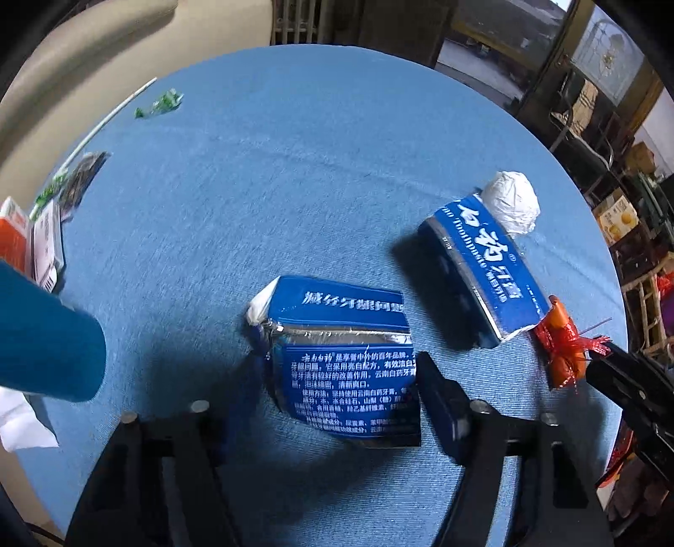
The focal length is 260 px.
How far is the crumpled white paper ball at column 512, row 201 located from the round blue table at column 295, row 168?
[1] 12 inches [2] 6 inches
Answer: 2
How much distance separates the camera from the round blue table at column 295, row 168?
[1] 1 inch [2] 7 inches [3] 2 inches [4] 4 inches
Answer: 2
How far are the spot at column 193, row 424 and the spot at column 423, row 265 from each other?
[1] 6 inches [2] 4 inches [3] 3 inches [4] 9 inches
Answer: 1
Which is farther away in this picture, the crumpled white paper ball at column 512, row 201 or the spot at column 347, row 408?
[1] the spot at column 347, row 408 [2] the crumpled white paper ball at column 512, row 201
Answer: 2
Of the spot at column 193, row 424 and the spot at column 327, row 326, which is a longer way from the camera?
[1] the spot at column 193, row 424 [2] the spot at column 327, row 326
Answer: 2
Hey, which is nearer the camera, the spot at column 226, row 309 or the spot at column 423, row 265?
[1] the spot at column 226, row 309 [2] the spot at column 423, row 265
Answer: 1
